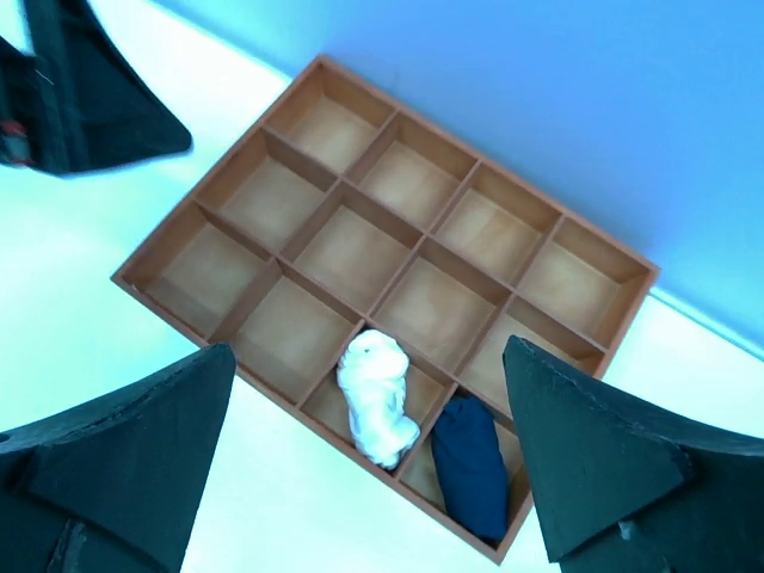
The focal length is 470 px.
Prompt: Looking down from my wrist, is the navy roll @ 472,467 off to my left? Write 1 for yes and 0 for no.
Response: 0

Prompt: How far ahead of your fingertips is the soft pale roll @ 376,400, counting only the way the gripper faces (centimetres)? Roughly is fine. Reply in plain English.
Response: Along the gripper's pointing direction, the soft pale roll @ 376,400 lies ahead of the fingertips by 8 cm.

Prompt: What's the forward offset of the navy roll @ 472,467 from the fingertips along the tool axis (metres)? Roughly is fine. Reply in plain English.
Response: Only counting the approach direction, the navy roll @ 472,467 is forward of the fingertip plane by 0.03 m.

